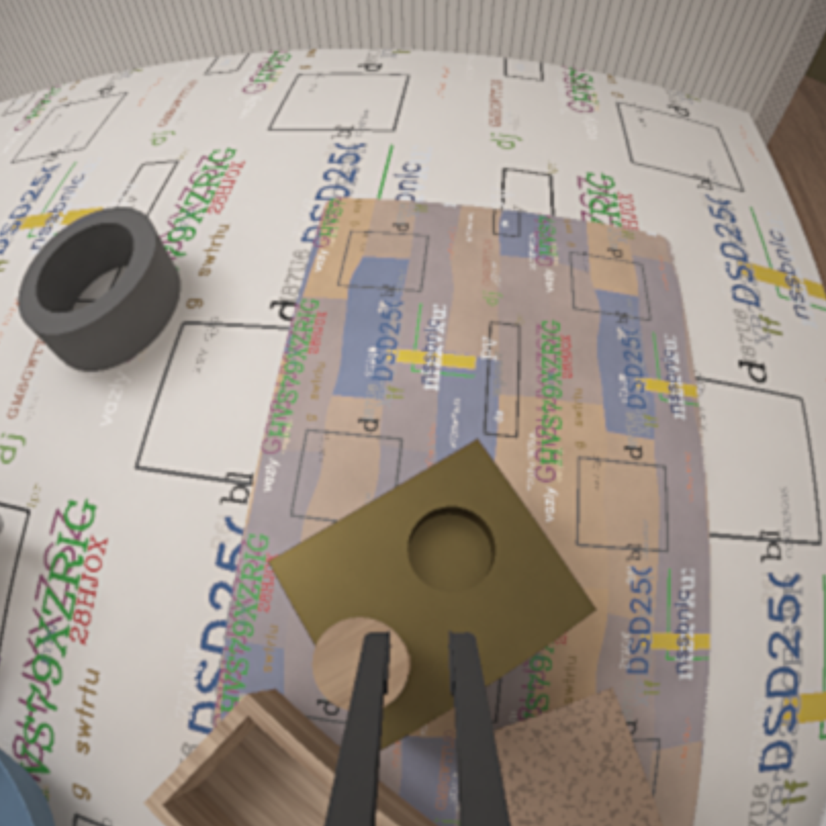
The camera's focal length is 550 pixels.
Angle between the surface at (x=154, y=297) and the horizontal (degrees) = 90
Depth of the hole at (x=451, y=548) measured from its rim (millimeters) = 13
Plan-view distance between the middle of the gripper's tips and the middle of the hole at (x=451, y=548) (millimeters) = 42
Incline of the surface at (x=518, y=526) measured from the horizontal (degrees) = 0
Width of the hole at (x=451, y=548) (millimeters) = 36
